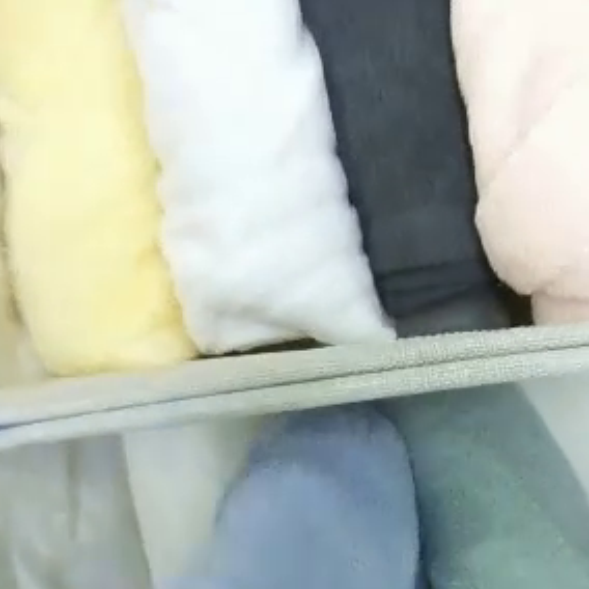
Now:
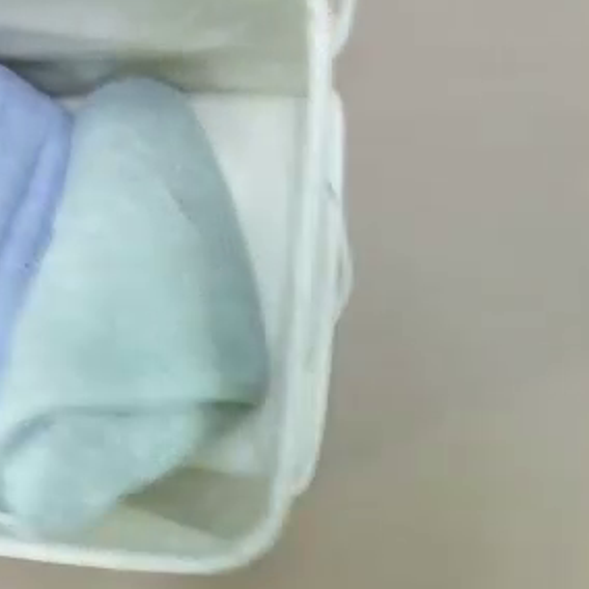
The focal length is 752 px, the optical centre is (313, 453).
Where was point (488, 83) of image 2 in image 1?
out of view
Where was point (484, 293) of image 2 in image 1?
out of view
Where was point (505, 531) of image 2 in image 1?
out of view
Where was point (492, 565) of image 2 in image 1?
out of view
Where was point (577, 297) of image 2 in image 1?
out of view
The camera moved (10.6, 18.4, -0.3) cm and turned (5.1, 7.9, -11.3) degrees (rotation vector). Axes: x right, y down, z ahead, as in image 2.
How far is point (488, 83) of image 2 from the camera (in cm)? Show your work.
Same point in image 1: out of view, so can't triangulate
Estimated depth ≈ 35.7 cm
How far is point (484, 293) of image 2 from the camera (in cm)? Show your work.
Same point in image 1: out of view, so can't triangulate
Estimated depth ≈ 37.2 cm
